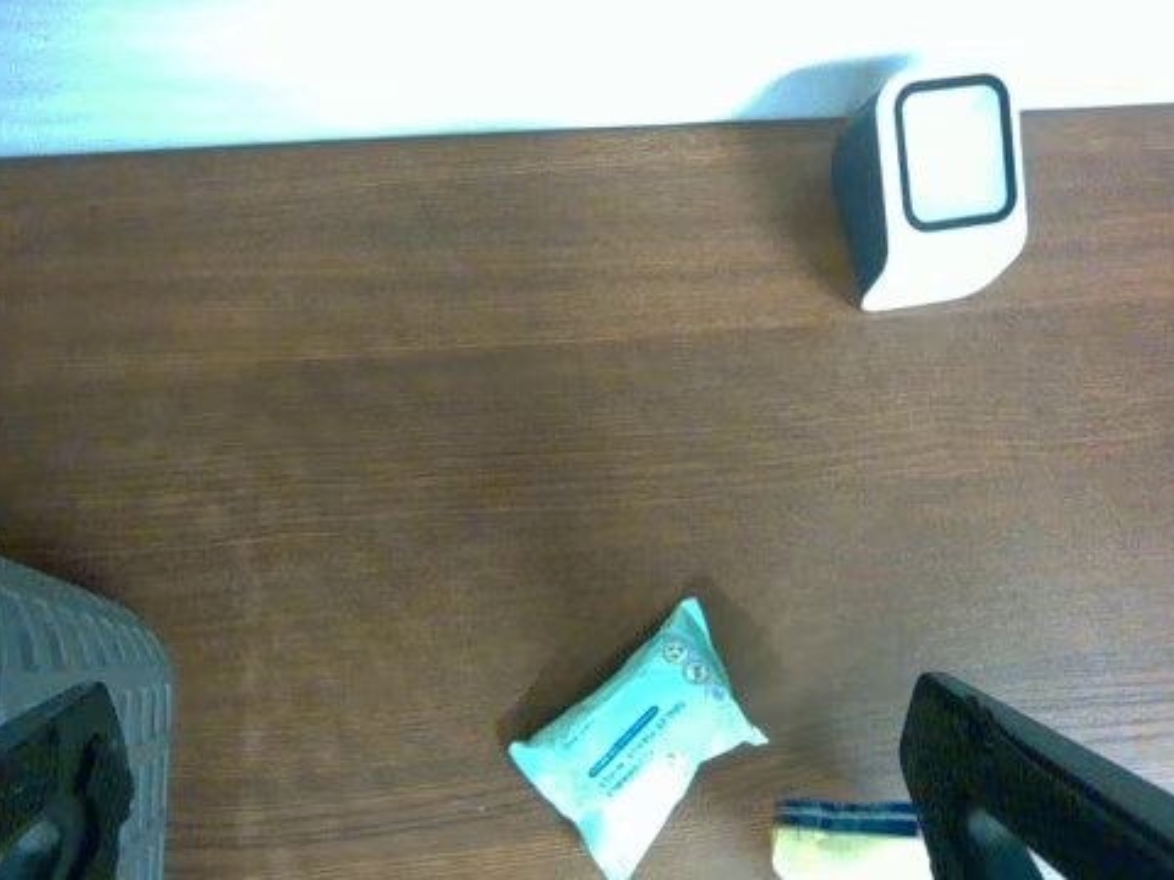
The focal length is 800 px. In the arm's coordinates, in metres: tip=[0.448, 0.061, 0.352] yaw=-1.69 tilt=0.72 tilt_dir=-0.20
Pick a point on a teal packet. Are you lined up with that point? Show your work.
Teal packet: at (610, 761)
Spot straight below the gripper: (469, 669)
Error right in the image ≈ 0.075 m
Error up in the image ≈ -0.045 m
Image right, in the arm's axes = (cos(yaw), sin(yaw)) = (cos(-1.69), sin(-1.69)) = (-0.119, -0.993)
Image up, in the arm's axes = (-sin(yaw), cos(yaw)) = (0.993, -0.119)
Move = error right × image right + error up × image up = 0.075 × (-0.119, -0.993) + (-0.045) × (0.993, -0.119) = (-0.054, -0.069) m
Goal = tip + move = (0.448, 0.061) + (-0.054, -0.069) = (0.394, -0.008) m
Distance to move = √((-0.054)² + (-0.069)²) = 0.088 m
Lined up (within 0.02 m)? 0.088 ≥ 0.02, so no
